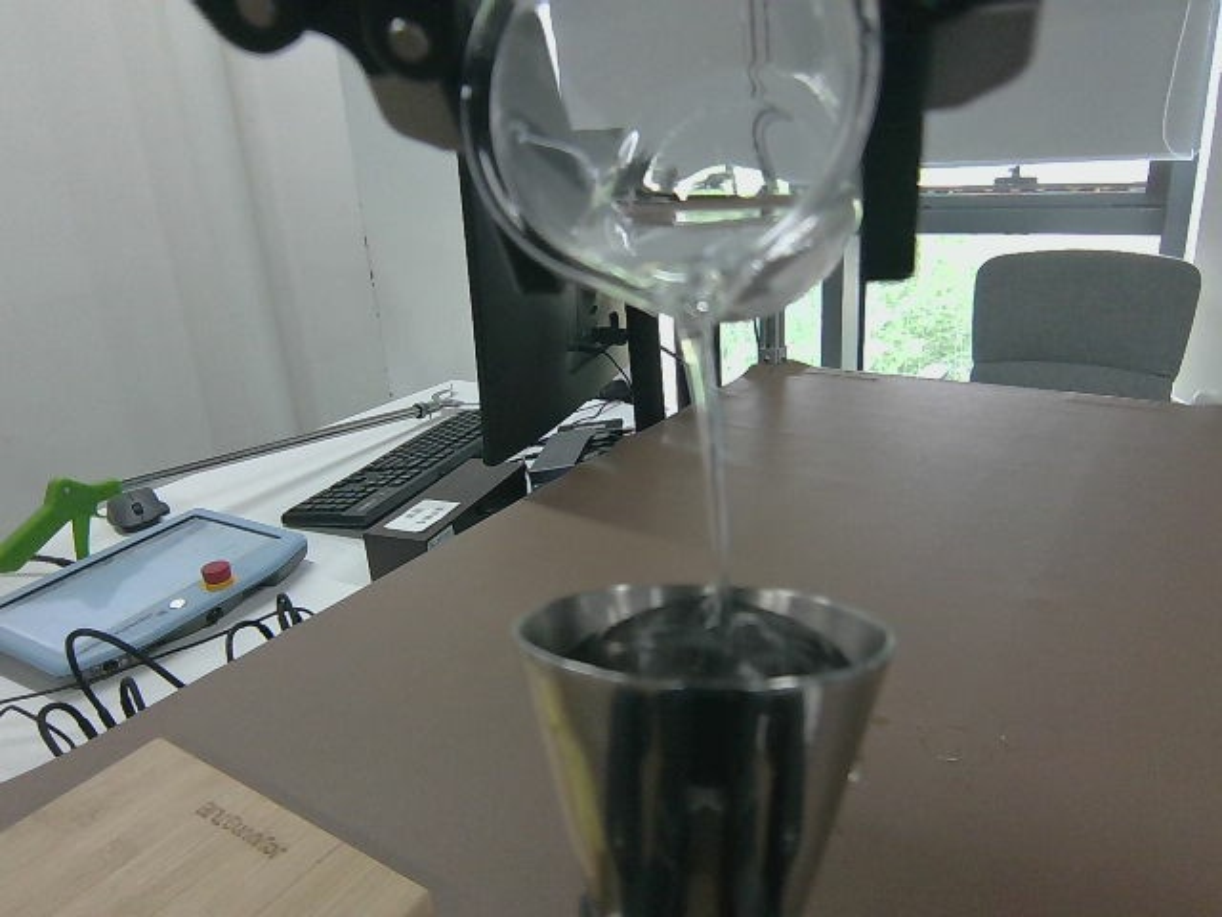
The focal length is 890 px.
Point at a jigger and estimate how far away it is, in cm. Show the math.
Position in the image: (701, 784)
Edges: (548, 751), (854, 751)
Size in pixels = 854 - 548 = 306 px
Physical size: about 3.6 cm
Distance from the camera = focal length * physical size / size in pixels = 890 * 3.6 / 306 = 10.5 cm
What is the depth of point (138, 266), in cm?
248.9
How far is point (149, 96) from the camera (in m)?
2.38
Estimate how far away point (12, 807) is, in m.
0.53
